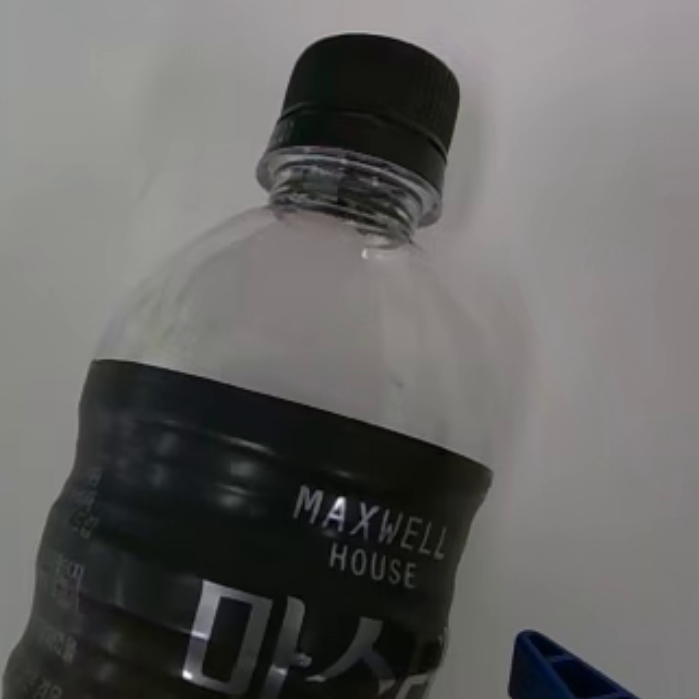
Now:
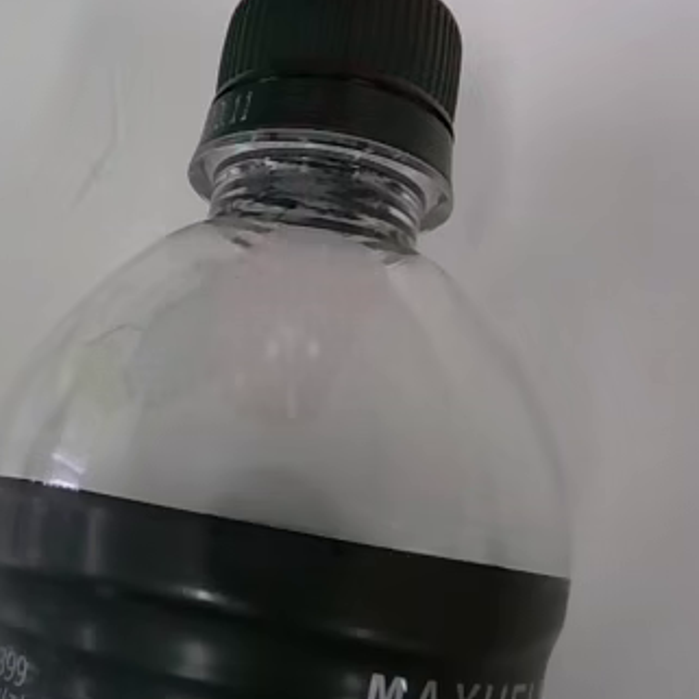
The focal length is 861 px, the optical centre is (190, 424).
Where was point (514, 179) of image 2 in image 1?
[474, 176]
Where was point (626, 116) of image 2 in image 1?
[556, 125]
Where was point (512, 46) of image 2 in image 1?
[470, 75]
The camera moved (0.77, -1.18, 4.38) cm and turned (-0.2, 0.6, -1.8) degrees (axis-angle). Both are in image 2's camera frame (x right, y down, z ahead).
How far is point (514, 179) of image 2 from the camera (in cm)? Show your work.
In image 1: (474, 176)
Lens distortion: small
With the camera's turn undone = (474, 176) rotated by (0.2, -0.6, 1.8) degrees = (472, 182)
Shift in x = 472 − 514 = -42 px
Pixels from centre = 472 − 190 = 282 px
Depth = (focal length × move right − pixels from centre × move ahead) / shift = (861 × 0.77 − 282 × 4.38) / (-42) = (662.97 − 1235.16) / (-42) = -572.19 / (-42) = 13.6 cm
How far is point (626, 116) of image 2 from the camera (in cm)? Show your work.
In image 1: (556, 125)
Lens distortion: small
With the camera's turn undone = (556, 125) rotated by (0.2, -0.6, 1.8) degrees = (555, 134)
Shift in x = 555 − 626 = -71 px
Pixels from centre = 555 − 190 = 365 px
Depth = (focal length × move right − pixels from centre × move ahead) / shift = (861 × 0.77 − 365 × 4.38) / (-71) = (662.97 − 1598.7) / (-71) = -935.73 / (-71) = 13.2 cm
